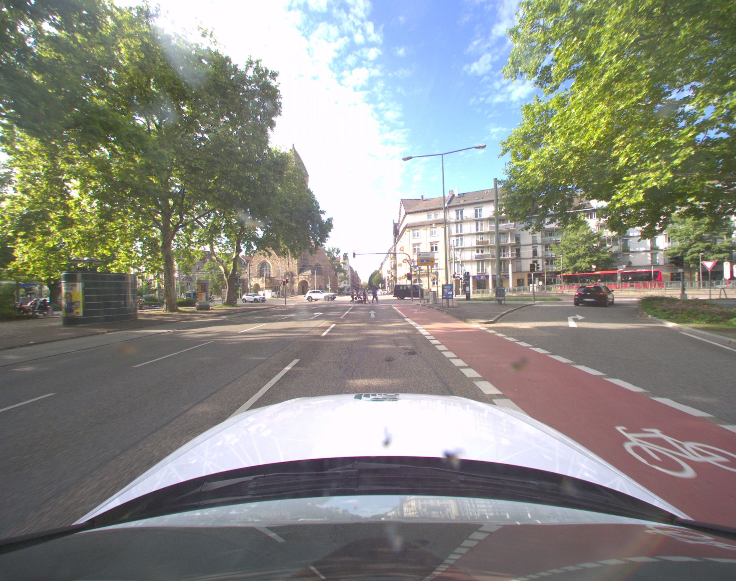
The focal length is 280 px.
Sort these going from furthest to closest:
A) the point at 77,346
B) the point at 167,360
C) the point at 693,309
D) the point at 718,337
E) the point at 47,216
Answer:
the point at 47,216 → the point at 693,309 → the point at 77,346 → the point at 718,337 → the point at 167,360

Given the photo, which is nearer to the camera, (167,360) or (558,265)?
(167,360)

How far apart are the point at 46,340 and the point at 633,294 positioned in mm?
45012

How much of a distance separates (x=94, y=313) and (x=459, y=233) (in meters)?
55.4

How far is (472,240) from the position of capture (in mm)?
56980

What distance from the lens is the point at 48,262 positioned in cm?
2098

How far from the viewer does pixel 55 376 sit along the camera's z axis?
18.3 ft

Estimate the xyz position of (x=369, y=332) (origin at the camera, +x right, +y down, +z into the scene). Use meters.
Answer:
(-0.12, 1.50, 9.70)

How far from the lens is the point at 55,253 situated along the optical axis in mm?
20475

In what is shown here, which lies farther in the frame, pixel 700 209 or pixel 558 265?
pixel 558 265

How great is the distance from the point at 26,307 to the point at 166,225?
1120cm

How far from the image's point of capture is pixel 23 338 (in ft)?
36.1

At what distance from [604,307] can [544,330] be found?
1158cm

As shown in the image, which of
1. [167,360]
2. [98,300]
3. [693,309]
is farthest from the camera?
[98,300]

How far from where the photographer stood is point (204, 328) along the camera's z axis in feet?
42.5

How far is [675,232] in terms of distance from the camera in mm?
44713

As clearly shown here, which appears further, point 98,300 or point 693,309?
point 98,300

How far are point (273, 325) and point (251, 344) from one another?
4537 mm

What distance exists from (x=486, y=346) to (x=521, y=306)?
1285 cm

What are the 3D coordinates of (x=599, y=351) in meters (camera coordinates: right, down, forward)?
(5.06, 1.39, 6.17)

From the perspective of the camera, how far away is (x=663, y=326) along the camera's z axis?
31.6ft

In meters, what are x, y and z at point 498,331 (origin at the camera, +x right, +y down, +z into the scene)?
(4.17, 1.39, 9.16)

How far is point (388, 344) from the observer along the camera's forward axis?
7429 millimetres
